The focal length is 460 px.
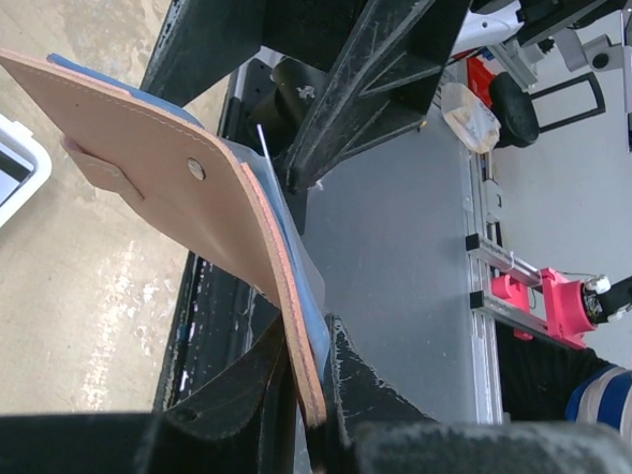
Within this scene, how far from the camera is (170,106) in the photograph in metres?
0.121

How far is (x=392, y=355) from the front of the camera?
61.8cm

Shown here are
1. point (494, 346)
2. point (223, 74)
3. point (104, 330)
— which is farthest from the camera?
point (494, 346)

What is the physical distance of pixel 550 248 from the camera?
2398 millimetres

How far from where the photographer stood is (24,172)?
1.163ft

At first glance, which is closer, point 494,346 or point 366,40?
point 366,40

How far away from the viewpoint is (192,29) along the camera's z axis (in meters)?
0.152

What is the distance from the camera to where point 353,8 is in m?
0.182

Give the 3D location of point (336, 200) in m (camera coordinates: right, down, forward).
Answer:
(0.029, -0.051, 0.635)

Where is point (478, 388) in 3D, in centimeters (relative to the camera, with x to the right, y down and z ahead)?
(26.6, 24.9, 73.8)

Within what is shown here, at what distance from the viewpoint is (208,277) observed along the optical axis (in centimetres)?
46.9

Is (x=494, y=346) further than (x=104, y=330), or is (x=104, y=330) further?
(x=494, y=346)

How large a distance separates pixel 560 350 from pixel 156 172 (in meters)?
1.154

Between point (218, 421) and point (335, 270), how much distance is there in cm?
52.7

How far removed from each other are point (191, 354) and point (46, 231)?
163 millimetres

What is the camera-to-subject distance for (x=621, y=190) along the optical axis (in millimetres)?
2278

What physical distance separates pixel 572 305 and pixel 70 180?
0.932 m

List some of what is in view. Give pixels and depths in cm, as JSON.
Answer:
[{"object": "card holder", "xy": [163, 187], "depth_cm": 14.1}]
